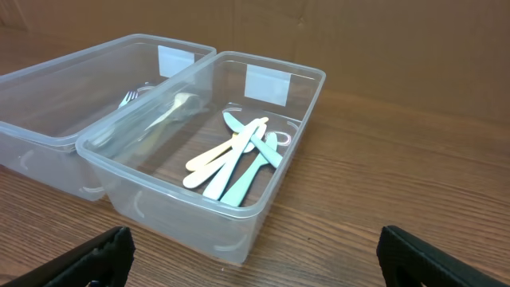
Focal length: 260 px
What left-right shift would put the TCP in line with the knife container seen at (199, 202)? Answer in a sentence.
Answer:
The lateral offset of the knife container seen at (199, 202) from the gripper fingertips is 40 millimetres to the left.
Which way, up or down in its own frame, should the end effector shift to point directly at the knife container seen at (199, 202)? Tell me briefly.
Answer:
Move the gripper down.
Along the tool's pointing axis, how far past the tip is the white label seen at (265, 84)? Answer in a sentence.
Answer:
Depth-wise, along the approach, the white label seen at (265, 84) lies in front of the fingers by 394 millimetres.
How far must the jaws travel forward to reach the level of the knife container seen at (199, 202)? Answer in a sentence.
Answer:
The axial distance from the jaws to the knife container seen at (199, 202) is 86 millimetres.
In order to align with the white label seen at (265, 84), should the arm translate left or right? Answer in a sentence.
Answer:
To reach the white label seen at (265, 84), the hand has to go right.
